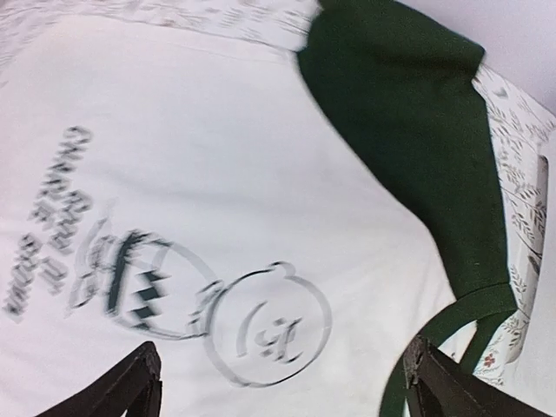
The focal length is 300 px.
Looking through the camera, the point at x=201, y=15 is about 27 centimeters away.
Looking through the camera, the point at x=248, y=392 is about 20 centimeters away.
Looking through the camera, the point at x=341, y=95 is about 25 centimeters away.
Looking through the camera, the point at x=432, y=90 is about 25 centimeters away.
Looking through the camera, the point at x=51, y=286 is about 21 centimeters away.
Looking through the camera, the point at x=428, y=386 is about 8 centimeters away.
